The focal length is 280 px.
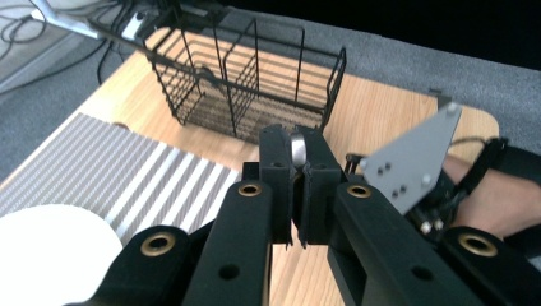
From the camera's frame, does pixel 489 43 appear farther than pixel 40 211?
Yes

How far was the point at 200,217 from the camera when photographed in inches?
13.09

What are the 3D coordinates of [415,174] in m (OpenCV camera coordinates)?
(0.103, 0.015, 0.197)

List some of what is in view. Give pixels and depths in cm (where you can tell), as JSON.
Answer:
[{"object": "striped mat", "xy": [109, 177], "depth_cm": 36.3}, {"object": "white plate", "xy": [51, 254], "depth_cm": 30.1}, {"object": "wire basket", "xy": [255, 77]}]

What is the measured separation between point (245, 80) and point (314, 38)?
1280 mm

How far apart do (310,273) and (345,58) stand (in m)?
0.233

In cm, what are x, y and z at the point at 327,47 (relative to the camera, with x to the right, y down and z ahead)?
(31.3, -58.4, 152.9)

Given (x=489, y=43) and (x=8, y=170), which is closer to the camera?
(x=8, y=170)

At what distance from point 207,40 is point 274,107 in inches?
7.99

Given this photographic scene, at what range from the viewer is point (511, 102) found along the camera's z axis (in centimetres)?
129.7

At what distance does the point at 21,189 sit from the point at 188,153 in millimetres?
216

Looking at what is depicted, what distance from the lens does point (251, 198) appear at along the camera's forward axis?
72 millimetres

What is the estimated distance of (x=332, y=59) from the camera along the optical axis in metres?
1.491

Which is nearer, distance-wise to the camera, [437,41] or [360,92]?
[360,92]

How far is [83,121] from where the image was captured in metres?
0.413

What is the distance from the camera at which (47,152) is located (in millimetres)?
385

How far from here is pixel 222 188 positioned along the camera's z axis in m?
0.353

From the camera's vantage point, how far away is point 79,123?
41.2 centimetres
